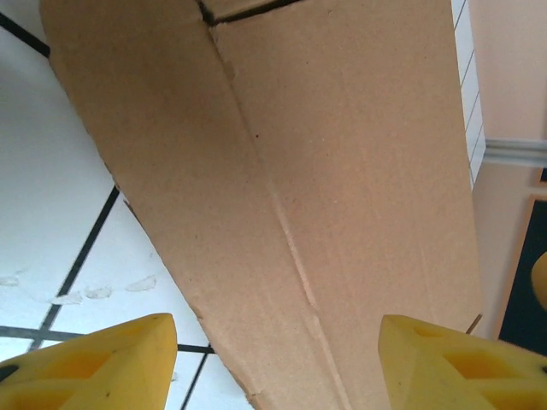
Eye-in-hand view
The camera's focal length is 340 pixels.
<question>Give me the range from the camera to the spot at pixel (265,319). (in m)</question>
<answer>The spot at pixel (265,319) sits about 0.152 metres away.</answer>
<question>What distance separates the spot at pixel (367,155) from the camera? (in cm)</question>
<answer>I'd estimate 16.8 centimetres.</answer>
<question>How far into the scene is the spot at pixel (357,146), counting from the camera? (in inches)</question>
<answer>Close to 6.4 inches.</answer>
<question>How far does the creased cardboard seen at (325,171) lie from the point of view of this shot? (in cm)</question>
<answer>15.4 centimetres.</answer>
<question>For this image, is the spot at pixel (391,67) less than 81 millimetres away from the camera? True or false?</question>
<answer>false</answer>
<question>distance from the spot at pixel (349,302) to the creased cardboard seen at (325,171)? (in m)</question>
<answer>Looks like 0.075 metres.</answer>
